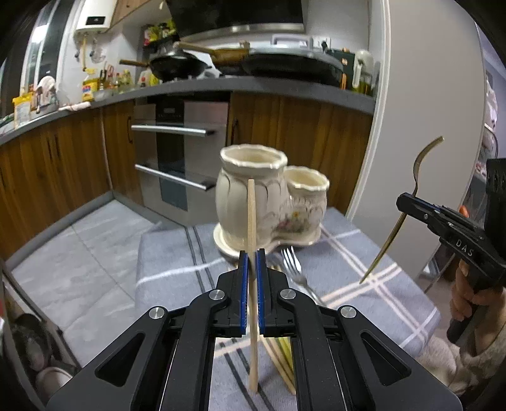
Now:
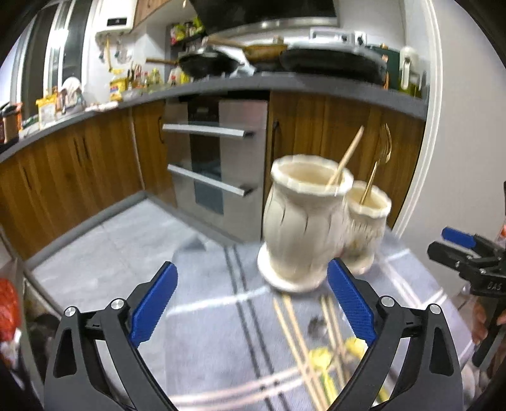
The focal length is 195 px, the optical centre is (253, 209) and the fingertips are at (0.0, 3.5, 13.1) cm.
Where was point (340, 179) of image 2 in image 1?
[278, 159]
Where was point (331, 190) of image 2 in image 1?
[266, 164]
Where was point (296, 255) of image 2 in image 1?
[242, 225]
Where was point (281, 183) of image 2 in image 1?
[225, 162]
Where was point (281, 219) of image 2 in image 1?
[227, 194]
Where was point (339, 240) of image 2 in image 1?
[279, 210]
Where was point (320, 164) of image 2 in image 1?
[262, 149]
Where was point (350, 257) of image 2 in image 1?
[294, 230]
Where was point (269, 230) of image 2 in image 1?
[219, 204]
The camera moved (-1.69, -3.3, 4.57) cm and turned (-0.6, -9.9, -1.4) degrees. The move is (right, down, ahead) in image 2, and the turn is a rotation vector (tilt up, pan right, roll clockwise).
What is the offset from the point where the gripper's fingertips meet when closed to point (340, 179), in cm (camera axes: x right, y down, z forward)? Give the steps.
Match in image 1: (278, 159)
Lens distortion: too large to triangulate
Depth ≈ 19.2 cm
Right of the camera ≈ 9.3 cm
Down from the camera ≈ -3.2 cm
From the fingertips = (right, down, depth) − fingertips = (9.3, -3.2, 19.2) − (0.0, 3.5, 13.1) = (9.3, -6.7, 6.1) cm
Is that point where the fingertips would close? no
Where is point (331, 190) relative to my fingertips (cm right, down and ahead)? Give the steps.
Match in image 1: (266, 164)
Lens distortion: too large to triangulate
Depth ≈ 15.9 cm
Right of the camera ≈ 6.8 cm
Down from the camera ≈ -1.6 cm
From the fingertips = (right, down, depth) − fingertips = (6.8, -1.6, 15.9) − (0.0, 3.5, 13.1) = (6.8, -5.1, 2.8) cm
Is that point where the fingertips would close? no
